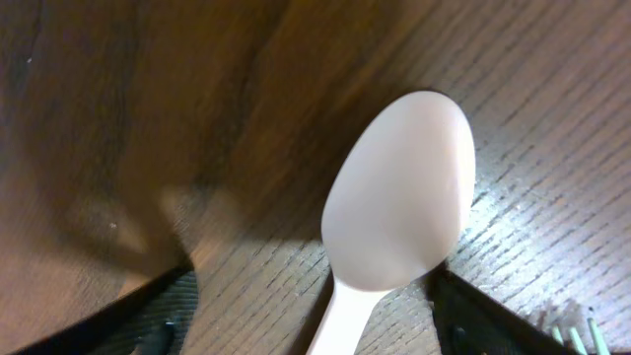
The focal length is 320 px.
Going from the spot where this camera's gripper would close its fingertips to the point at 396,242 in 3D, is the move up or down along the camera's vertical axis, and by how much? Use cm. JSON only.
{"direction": "up", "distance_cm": 1.7}

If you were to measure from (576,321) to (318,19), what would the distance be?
0.12m

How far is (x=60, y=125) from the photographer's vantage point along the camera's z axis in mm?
76

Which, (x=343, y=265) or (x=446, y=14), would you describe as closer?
(x=446, y=14)

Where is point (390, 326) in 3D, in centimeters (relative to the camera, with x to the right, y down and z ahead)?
(2.5, 4.9, 10.4)

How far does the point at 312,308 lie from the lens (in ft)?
0.33

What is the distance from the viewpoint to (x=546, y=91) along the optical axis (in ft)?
0.23

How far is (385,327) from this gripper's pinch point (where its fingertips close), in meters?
0.03

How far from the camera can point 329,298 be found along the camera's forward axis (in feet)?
0.32

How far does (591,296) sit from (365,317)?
69mm

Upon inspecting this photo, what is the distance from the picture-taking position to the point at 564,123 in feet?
0.24

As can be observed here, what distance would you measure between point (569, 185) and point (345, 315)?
0.229 feet

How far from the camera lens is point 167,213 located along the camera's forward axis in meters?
0.09

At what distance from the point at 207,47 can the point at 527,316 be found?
0.12 meters

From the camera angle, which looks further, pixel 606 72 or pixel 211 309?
pixel 211 309

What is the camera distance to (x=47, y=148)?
79 millimetres

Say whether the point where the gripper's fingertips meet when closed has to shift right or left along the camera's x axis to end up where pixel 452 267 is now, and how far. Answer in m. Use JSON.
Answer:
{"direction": "right", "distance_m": 0.041}

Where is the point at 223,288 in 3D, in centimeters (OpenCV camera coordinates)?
(-2.7, 3.4, 9.8)

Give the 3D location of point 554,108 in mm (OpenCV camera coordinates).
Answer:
(55, -15, 73)

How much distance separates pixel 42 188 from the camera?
0.08 meters

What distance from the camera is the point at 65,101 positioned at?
7.3 cm

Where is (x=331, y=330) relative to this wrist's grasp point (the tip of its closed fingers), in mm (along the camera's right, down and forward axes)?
(6, 13, 3)

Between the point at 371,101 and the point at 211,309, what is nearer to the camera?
the point at 371,101

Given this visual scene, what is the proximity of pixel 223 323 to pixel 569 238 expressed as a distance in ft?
0.35

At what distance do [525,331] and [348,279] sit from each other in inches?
1.72
